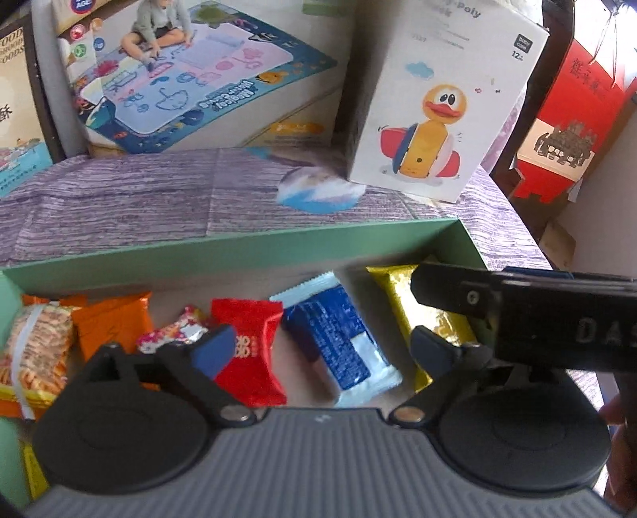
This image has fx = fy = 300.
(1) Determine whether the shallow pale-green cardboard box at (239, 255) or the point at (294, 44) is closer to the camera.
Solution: The shallow pale-green cardboard box at (239, 255)
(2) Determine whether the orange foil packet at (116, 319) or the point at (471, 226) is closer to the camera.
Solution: The orange foil packet at (116, 319)
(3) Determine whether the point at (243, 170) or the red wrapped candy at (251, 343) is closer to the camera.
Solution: The red wrapped candy at (251, 343)
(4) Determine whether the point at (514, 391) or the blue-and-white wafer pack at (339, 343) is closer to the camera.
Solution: The point at (514, 391)
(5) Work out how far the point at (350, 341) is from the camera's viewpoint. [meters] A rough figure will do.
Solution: 0.19 meters
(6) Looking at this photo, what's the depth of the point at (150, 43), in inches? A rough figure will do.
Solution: 7 inches
